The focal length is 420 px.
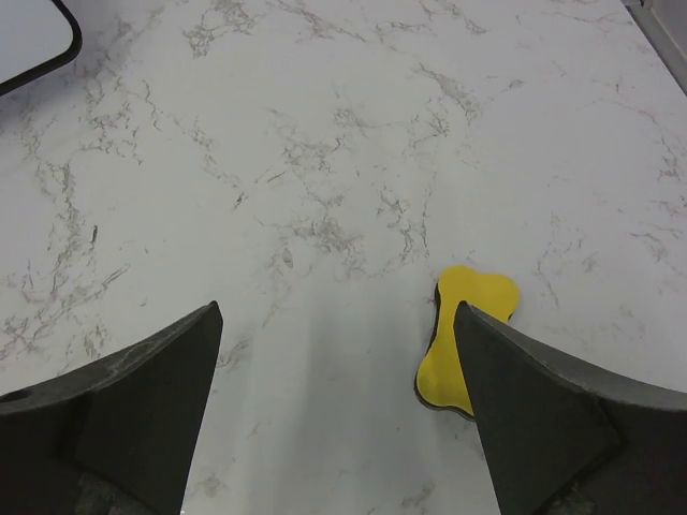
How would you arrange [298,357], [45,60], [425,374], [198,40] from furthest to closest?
[198,40]
[45,60]
[298,357]
[425,374]

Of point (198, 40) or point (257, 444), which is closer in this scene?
point (257, 444)

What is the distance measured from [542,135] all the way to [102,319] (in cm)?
29.8

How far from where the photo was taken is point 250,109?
0.32m

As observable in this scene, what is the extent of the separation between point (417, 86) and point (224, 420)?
0.868ft

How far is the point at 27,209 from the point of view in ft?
0.91

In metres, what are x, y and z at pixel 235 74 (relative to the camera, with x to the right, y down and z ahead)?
(-0.086, -0.150, 0.340)

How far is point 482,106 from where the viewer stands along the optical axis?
11.86 inches

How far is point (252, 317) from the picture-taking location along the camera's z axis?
0.745 feet

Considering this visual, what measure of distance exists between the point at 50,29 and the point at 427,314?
34.7 centimetres

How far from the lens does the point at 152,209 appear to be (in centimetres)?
27.1

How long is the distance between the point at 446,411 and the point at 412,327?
44 mm

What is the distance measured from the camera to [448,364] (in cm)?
18.9

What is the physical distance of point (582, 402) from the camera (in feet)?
0.24

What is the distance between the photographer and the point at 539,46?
0.33m

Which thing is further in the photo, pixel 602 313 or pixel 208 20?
pixel 208 20

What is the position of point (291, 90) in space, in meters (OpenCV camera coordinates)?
(-0.039, -0.130, 0.325)

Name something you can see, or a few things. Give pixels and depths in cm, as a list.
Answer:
- yellow bone-shaped eraser [443, 359]: 19.0 cm
